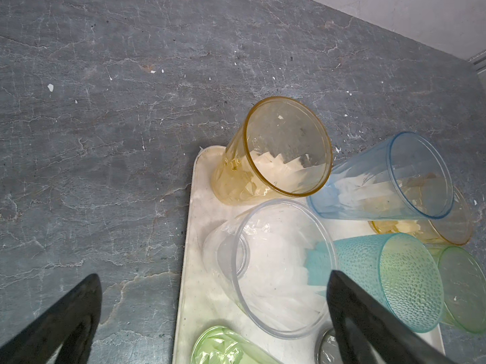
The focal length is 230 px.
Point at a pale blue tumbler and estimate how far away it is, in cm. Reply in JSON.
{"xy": [393, 182], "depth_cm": 21.2}
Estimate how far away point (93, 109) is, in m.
0.295
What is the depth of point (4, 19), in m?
0.298
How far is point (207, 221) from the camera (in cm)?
28.9
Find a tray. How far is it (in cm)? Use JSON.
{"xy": [205, 307], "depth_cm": 26.0}
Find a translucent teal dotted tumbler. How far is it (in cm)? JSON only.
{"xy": [388, 262], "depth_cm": 21.2}
